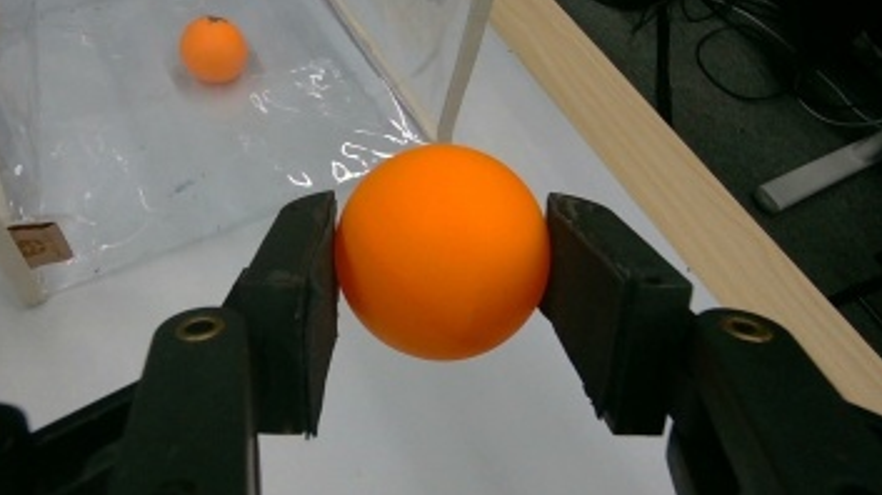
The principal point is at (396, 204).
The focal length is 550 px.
Input: quick one: x, y, z of the orange ball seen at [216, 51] from the camera in inches? axes x right, y down, z forward.
Output: -4.3, -3.7, 13.1
Input: I need the 3D location of the small tag in the camera's coordinate frame (x right, y down, z forward). What is it in inches?
Output: -6.1, 0.7, 9.3
